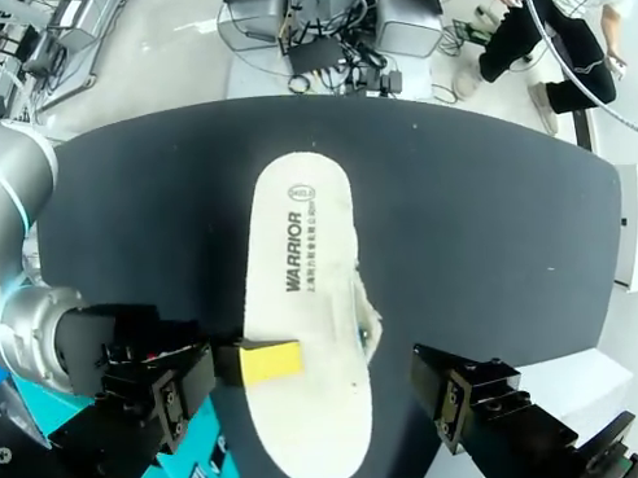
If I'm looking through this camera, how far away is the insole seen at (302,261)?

17.0 cm

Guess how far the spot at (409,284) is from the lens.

31.9 cm

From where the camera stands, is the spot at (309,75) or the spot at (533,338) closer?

The spot at (533,338)

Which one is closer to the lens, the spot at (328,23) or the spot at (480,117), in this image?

The spot at (480,117)

